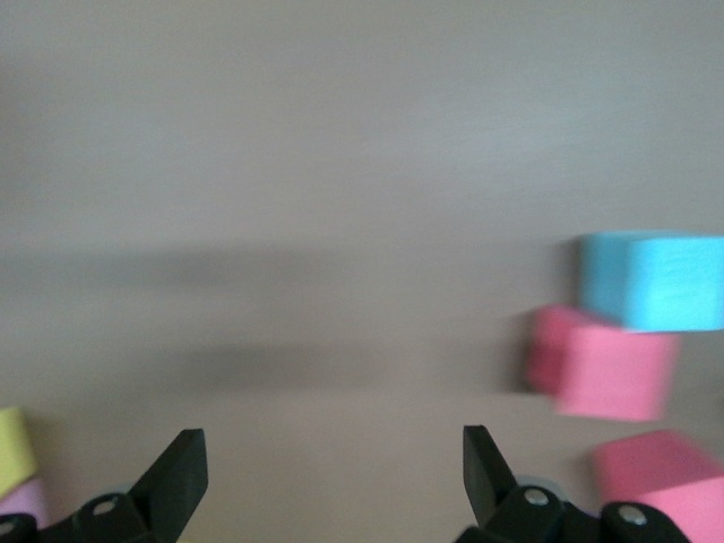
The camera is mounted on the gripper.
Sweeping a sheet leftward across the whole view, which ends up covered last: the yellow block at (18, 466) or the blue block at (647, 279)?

The yellow block.

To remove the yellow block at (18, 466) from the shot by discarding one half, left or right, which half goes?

Left.

